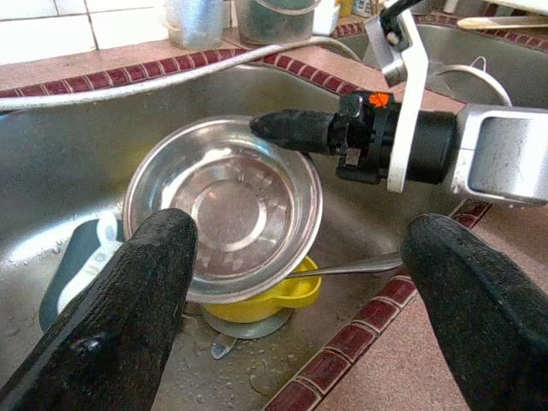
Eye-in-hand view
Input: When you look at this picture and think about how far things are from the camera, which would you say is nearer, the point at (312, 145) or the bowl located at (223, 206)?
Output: The point at (312, 145), it seems.
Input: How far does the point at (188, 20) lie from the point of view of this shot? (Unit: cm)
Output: 38.5 centimeters from the camera.
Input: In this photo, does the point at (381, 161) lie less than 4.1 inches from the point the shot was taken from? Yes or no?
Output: no
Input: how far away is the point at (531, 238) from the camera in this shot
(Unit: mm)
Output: Around 214 millimeters.
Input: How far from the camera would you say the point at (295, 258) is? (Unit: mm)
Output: Maybe 227 millimeters.
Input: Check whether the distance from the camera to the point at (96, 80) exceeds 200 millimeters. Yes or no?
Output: yes
